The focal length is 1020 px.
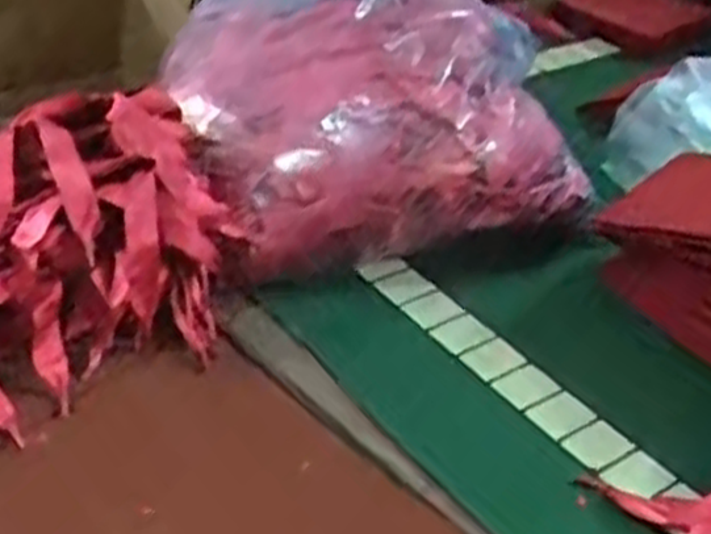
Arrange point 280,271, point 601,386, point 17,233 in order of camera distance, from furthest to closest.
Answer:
point 601,386, point 280,271, point 17,233

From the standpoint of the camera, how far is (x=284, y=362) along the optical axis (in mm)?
687

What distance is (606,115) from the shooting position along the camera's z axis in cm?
95.1

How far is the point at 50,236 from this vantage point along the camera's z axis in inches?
25.24

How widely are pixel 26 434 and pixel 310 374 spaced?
0.605 ft

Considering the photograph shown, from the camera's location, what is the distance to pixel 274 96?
2.445ft

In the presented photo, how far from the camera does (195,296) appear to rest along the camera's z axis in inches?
27.35

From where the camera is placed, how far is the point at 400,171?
0.702 meters

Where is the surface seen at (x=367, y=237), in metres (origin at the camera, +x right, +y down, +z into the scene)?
(0.008, -0.021, 0.709)

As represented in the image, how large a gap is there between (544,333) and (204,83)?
35.8 centimetres

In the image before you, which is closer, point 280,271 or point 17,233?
point 17,233

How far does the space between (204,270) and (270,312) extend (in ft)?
0.197

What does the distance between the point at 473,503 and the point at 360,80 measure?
308 mm

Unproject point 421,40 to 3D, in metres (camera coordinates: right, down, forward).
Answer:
(0.048, -0.166, 0.749)

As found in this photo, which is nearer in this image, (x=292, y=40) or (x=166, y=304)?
(x=166, y=304)

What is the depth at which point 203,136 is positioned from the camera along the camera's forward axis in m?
0.745

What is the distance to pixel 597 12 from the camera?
1322 mm

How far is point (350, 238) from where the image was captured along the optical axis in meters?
0.711

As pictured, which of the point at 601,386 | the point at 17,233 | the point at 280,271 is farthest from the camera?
the point at 601,386

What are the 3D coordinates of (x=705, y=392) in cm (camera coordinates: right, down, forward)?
(26.8, 9.6, 79.2)

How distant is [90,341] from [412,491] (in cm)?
23.0

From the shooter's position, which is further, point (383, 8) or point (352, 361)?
point (383, 8)

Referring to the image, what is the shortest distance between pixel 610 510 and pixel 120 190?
1.205 ft
